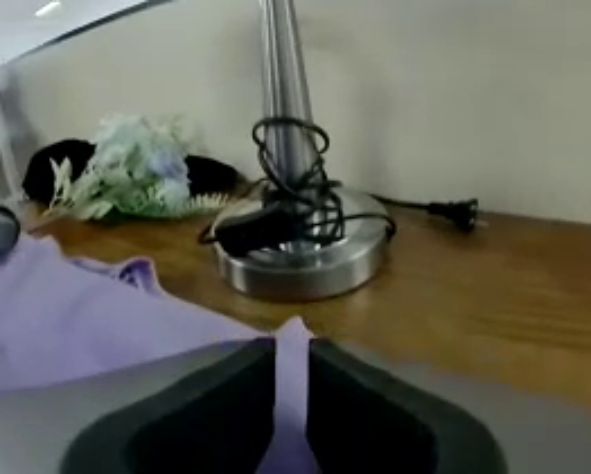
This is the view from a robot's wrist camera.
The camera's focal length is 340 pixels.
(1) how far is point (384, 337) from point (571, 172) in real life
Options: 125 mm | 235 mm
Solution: 235 mm
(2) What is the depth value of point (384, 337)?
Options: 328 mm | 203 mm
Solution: 203 mm
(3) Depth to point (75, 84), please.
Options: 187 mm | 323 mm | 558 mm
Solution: 558 mm
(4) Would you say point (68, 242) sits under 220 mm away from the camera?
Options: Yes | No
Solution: No
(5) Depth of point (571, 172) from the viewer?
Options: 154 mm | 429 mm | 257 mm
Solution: 257 mm
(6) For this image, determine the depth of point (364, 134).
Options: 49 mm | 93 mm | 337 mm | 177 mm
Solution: 337 mm
